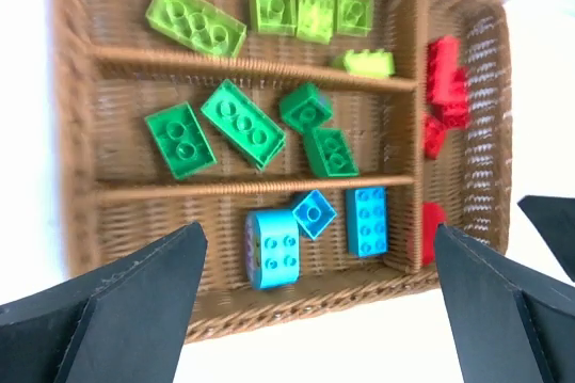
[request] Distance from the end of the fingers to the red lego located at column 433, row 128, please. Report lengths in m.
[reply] ~0.297 metres
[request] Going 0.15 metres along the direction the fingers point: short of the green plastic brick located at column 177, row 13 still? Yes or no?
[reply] Yes
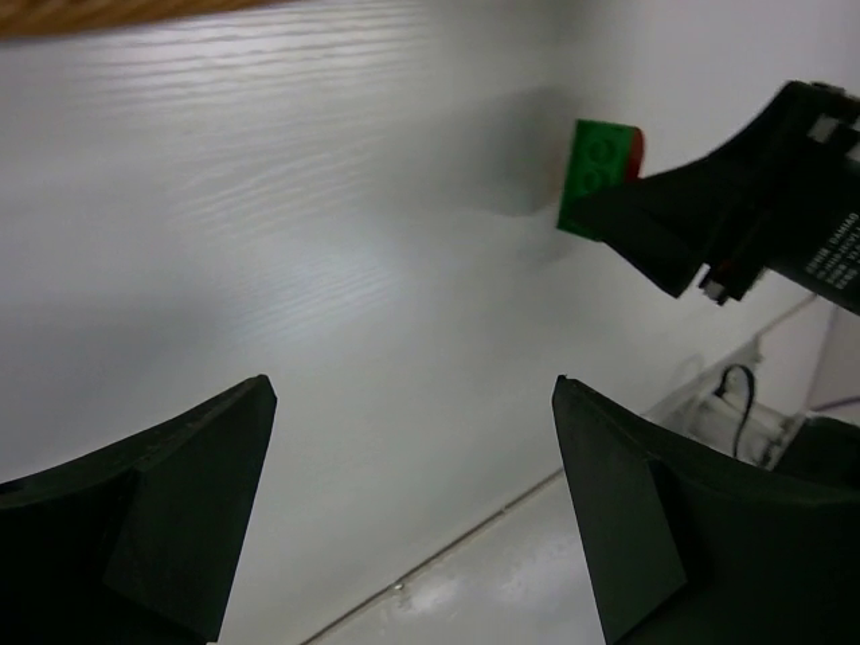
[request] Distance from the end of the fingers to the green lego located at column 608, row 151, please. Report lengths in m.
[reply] ~0.206 metres
